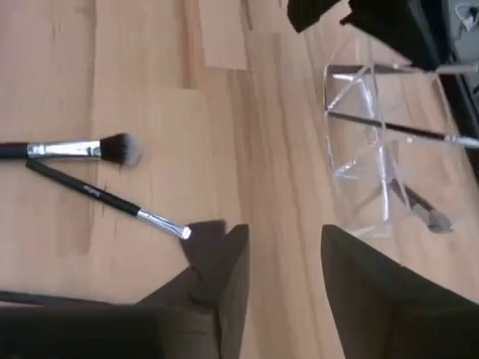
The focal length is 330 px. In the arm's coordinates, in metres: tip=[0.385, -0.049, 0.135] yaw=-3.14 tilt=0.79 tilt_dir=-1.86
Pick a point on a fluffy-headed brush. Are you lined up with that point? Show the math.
Fluffy-headed brush: at (40, 150)
Going straight down, the gripper lands at: (216, 280)
Gap right in the picture: about -0.128 m
Gap up in the picture: about 0.079 m
Picture right, in the arm's axes = (cos(yaw), sin(yaw)) = (cos(-3.14), sin(-3.14)) = (-1.000, -0.002)
Picture up, in the arm's axes = (-sin(yaw), cos(yaw)) = (0.002, -1.000)
Move = gap right * picture right + gap up * picture up = -0.128 * (-1.000, -0.002) + 0.079 * (0.002, -1.000) = (0.128, -0.079) m
Target = tip + move = (0.385, -0.049) + (0.128, -0.079) = (0.513, -0.128) m
Distance to move = sqrt(0.128^2 + (-0.079)^2) = 0.150 m
Lined up (within 0.02 m)? 0.150 >= 0.02, so no
